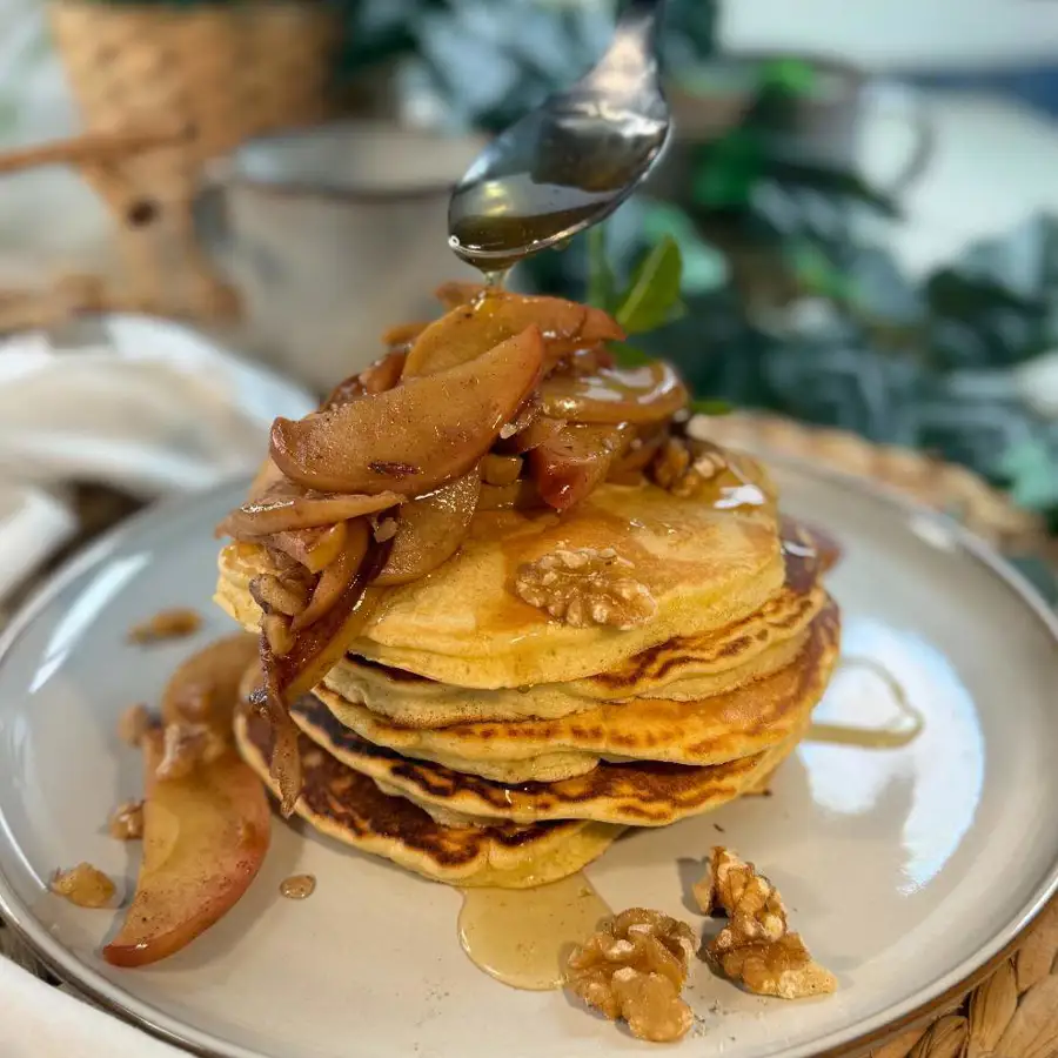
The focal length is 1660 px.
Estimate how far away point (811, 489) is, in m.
0.452
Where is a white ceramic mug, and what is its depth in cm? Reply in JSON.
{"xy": [334, 239], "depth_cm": 49.8}
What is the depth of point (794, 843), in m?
0.324
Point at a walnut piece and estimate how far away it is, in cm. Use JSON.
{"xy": [756, 932], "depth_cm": 29.1}
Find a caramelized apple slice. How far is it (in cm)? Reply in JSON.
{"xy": [413, 426], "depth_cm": 30.1}
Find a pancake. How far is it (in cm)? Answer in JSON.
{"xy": [531, 644], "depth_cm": 29.3}
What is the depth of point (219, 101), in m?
0.607
